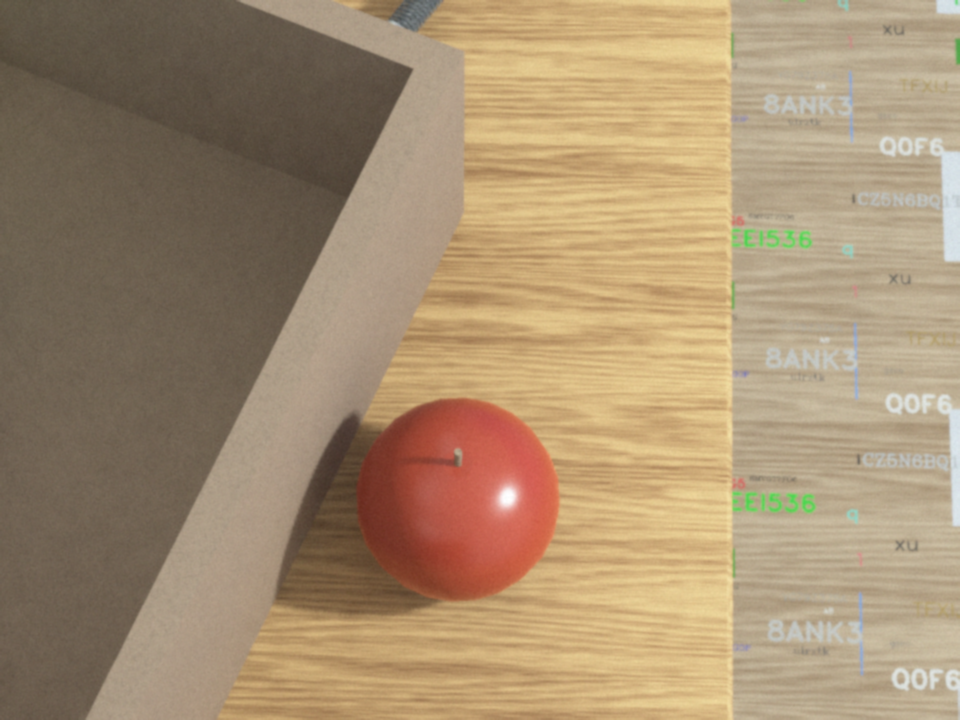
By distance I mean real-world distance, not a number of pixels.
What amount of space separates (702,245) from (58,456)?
245 millimetres

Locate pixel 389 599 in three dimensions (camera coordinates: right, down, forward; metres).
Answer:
(-0.031, 0.083, 1.183)

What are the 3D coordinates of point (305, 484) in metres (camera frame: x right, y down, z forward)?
(-0.059, 0.042, 1.157)

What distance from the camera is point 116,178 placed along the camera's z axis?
4.089 feet

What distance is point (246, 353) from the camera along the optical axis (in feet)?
4.00

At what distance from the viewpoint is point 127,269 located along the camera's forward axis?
1.23 metres

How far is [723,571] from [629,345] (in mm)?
92

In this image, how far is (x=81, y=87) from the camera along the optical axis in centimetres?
125.6

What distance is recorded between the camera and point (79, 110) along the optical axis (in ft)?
4.13

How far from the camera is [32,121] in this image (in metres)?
1.26

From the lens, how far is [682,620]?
1181mm

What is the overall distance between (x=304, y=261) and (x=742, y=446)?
3.094 feet

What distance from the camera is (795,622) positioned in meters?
2.10

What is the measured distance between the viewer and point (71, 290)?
4.028ft

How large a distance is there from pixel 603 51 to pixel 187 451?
221 millimetres

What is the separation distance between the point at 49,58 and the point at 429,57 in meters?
0.18

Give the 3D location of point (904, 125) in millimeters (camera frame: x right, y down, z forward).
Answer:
(279, -154, 2238)

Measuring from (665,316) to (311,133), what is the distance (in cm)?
14.3
